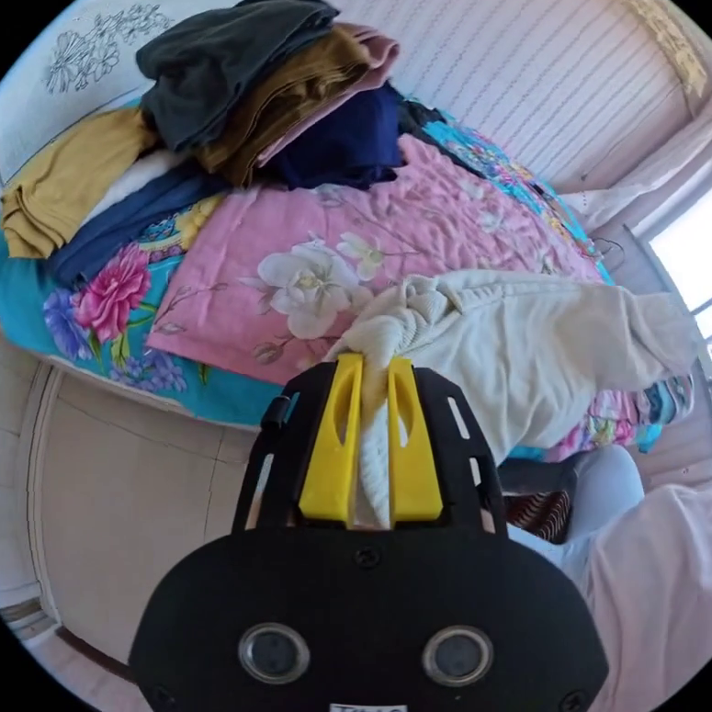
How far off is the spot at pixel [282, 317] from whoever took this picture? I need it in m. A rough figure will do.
About 0.29 m.
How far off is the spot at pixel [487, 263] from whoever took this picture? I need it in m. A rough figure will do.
About 0.49 m.
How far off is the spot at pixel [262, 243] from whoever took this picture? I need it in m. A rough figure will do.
About 0.31 m.
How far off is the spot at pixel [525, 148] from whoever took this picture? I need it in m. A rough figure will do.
About 1.40 m.
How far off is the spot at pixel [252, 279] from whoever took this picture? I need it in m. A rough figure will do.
About 0.29 m.
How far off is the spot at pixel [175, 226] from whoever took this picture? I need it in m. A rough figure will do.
About 0.29 m.
